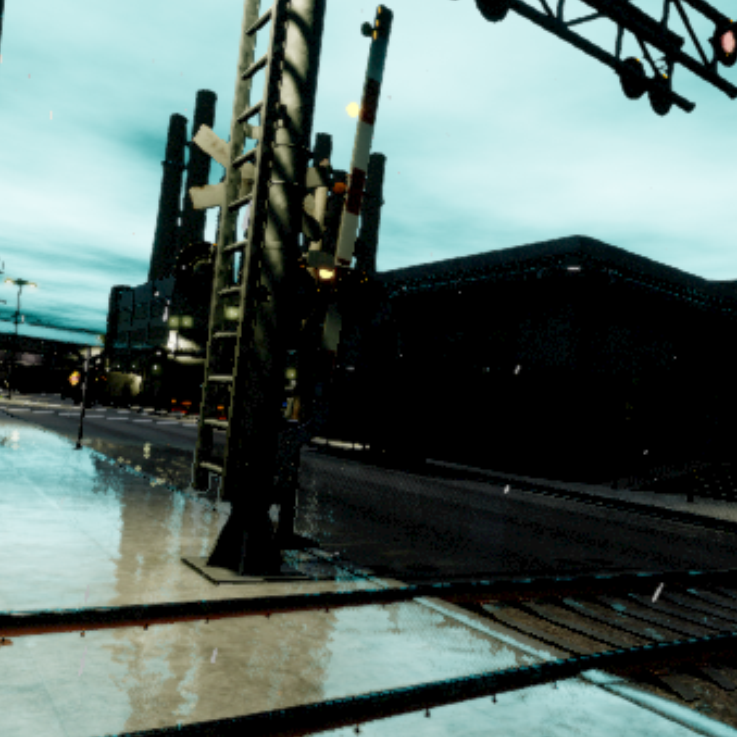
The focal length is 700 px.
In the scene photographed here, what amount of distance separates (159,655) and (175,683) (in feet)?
1.67

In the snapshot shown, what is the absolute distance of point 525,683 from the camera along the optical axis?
16.4 ft

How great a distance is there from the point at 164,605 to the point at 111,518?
4.68 m

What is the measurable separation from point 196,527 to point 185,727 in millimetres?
6533

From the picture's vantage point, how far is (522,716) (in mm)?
4462

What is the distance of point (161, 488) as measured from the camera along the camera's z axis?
1344 centimetres

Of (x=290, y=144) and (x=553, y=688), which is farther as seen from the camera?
(x=290, y=144)

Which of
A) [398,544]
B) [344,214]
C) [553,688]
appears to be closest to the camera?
[553,688]

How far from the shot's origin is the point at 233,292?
7334mm

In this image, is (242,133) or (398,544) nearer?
(242,133)

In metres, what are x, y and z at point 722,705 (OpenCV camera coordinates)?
(2.91, 2.79, 5.60)

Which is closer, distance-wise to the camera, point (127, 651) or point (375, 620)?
point (127, 651)

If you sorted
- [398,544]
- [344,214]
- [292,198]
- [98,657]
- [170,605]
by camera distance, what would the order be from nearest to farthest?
1. [98,657]
2. [170,605]
3. [292,198]
4. [344,214]
5. [398,544]

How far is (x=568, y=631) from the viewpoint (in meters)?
7.18

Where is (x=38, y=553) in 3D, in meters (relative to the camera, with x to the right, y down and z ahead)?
(-3.57, 2.01, 7.24)

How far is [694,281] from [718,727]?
114 feet

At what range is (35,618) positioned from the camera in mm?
4903

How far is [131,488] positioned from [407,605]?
7811 millimetres

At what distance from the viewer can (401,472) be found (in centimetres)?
2783

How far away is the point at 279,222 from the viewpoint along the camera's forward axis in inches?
295

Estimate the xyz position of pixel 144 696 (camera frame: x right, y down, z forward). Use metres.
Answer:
(-1.38, 2.02, 4.07)

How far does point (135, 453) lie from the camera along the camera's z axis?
23.2m

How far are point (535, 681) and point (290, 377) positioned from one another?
6793 cm
